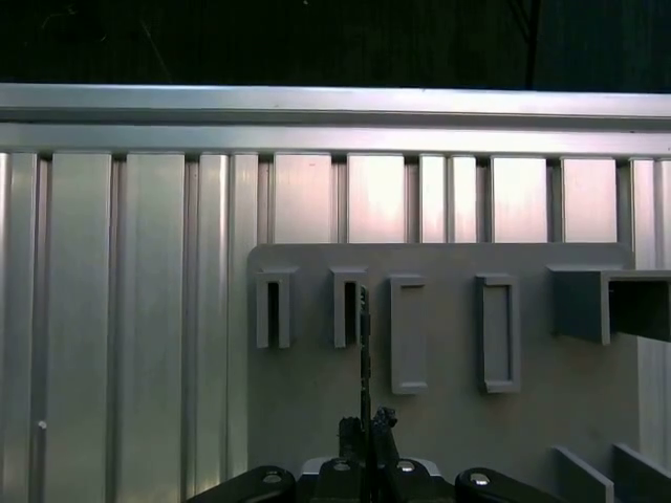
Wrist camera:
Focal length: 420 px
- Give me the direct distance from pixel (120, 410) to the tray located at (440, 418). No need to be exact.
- It comes to 17 cm.
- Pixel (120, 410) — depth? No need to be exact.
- The depth is 22 cm.
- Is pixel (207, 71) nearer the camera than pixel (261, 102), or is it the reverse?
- Pixel (261, 102) is nearer the lens.
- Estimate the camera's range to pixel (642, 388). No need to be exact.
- Pixel (642, 388) sits about 23 cm away.
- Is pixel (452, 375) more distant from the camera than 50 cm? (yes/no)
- No
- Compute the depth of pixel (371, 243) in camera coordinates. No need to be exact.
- The camera is 22 cm from pixel (371, 243).
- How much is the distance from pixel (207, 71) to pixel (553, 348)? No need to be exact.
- Estimated: 106 cm.
